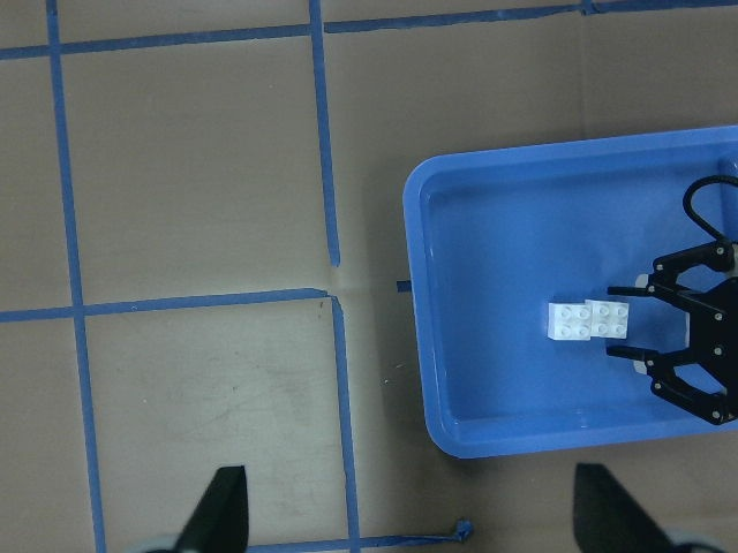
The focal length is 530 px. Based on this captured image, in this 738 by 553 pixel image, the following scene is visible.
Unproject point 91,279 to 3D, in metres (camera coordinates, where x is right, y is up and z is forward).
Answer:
(-0.263, -0.004, 0.497)

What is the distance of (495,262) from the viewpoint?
1.616ft

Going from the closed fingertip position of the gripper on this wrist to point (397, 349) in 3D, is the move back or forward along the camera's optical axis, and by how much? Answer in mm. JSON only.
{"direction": "forward", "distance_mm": 338}

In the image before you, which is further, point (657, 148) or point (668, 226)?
point (668, 226)

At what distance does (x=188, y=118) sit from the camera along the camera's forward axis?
1.612ft

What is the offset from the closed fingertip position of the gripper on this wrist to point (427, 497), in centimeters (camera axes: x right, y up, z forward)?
(3.8, -15.1, 34.2)

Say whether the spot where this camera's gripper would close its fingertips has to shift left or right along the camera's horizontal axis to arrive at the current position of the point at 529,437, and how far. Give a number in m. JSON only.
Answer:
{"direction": "right", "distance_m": 0.125}

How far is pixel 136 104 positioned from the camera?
491 millimetres

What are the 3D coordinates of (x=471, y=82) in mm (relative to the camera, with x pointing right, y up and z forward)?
(89, 177, 488)

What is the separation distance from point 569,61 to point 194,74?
0.344 meters

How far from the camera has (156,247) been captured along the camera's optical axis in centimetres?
49.6

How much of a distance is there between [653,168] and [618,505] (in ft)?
1.454

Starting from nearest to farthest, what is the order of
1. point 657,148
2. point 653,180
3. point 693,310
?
point 693,310
point 657,148
point 653,180

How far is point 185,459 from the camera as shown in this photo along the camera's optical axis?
503 mm

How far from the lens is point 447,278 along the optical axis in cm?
49.4

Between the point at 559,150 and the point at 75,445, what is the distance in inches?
20.32

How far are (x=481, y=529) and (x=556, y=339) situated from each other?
0.195m

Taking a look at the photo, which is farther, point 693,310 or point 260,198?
point 260,198

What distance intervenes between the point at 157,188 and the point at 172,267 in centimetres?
7.5

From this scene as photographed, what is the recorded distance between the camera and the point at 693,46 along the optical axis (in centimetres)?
48.5

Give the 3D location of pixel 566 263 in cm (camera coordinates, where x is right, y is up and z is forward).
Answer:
(17.8, 1.1, 49.2)

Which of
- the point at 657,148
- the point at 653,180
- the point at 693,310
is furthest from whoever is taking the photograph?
the point at 653,180

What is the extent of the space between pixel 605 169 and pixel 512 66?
12.8 centimetres

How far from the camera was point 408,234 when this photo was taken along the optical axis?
1.466 ft

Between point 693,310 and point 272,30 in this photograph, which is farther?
point 272,30

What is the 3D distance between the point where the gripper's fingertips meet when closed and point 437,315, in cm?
33.7

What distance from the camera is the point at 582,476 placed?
14.0cm
